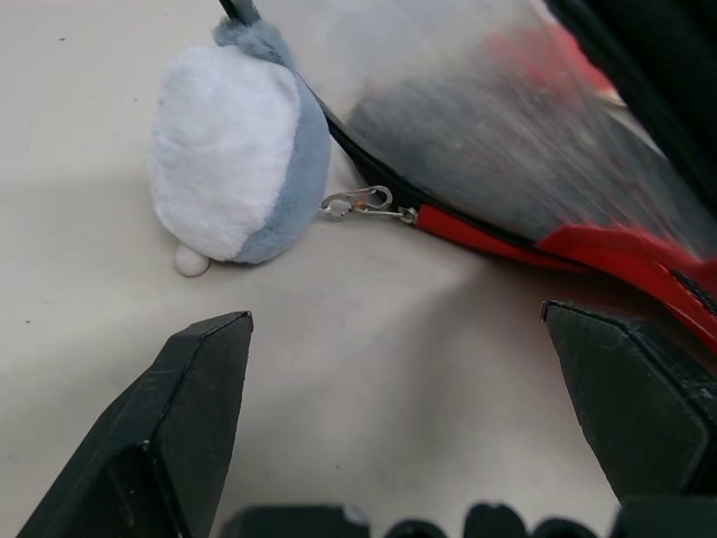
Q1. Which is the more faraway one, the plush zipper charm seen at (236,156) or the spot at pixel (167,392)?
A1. the plush zipper charm seen at (236,156)

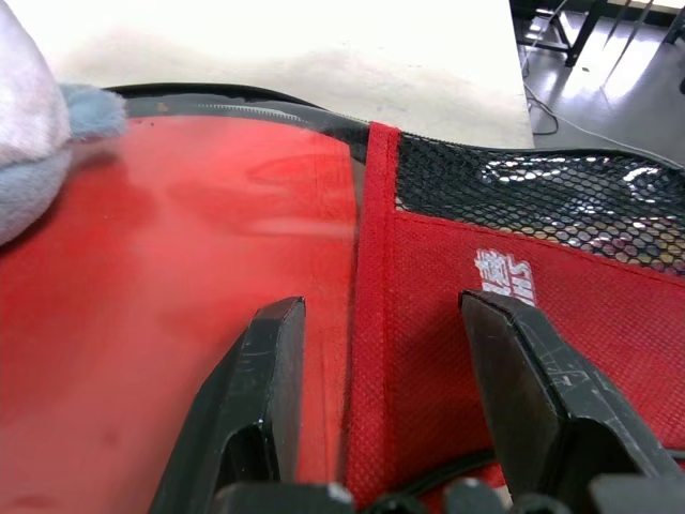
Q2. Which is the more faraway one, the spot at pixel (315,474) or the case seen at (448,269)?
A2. the case seen at (448,269)

